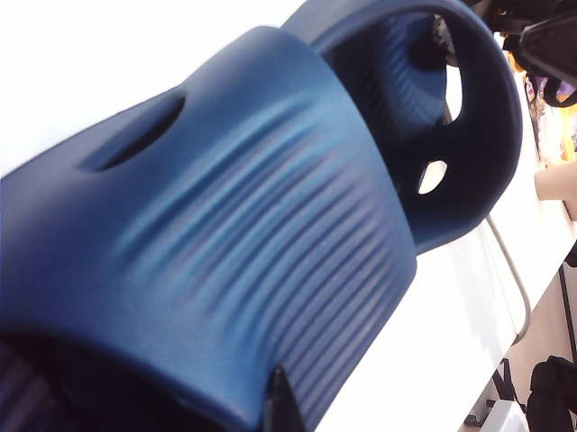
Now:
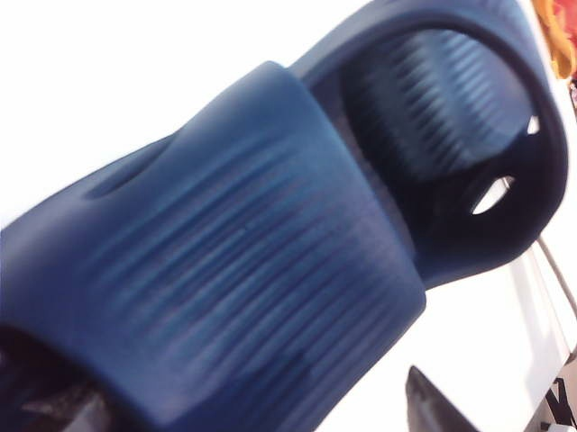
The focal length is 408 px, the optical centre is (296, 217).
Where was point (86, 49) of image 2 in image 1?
out of view
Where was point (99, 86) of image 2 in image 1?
[7, 44]
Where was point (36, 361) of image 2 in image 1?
on the gripper
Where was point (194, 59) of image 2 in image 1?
[121, 20]
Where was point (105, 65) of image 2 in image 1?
[14, 20]
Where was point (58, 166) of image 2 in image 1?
out of view
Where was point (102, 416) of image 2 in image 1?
on the gripper
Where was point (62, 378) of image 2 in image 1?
on the gripper
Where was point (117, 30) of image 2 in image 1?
out of view
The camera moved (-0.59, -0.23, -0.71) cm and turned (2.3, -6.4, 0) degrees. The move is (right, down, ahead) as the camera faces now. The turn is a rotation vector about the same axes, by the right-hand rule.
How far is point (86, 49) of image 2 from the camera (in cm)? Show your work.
Same point in image 1: out of view, so can't triangulate
Estimated depth ≈ 14.6 cm
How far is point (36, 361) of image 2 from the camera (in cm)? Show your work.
Same point in image 1: it moves with the camera, so can't triangulate
Estimated depth ≈ 9.1 cm
